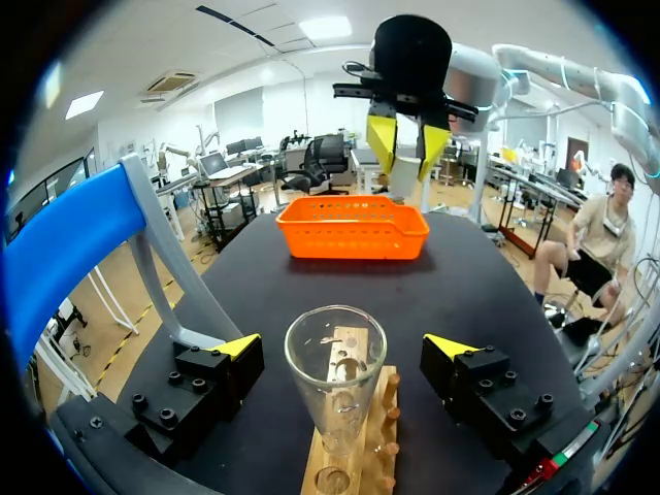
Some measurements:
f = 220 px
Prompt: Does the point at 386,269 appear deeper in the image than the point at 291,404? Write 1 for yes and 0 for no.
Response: 1

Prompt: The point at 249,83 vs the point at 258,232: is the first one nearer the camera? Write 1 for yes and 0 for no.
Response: 0

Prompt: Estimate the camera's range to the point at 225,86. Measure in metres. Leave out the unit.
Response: 3.16

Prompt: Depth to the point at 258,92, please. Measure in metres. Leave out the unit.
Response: 4.02

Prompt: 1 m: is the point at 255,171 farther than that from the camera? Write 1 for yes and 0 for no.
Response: 1

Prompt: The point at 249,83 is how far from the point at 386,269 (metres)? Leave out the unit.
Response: 5.47

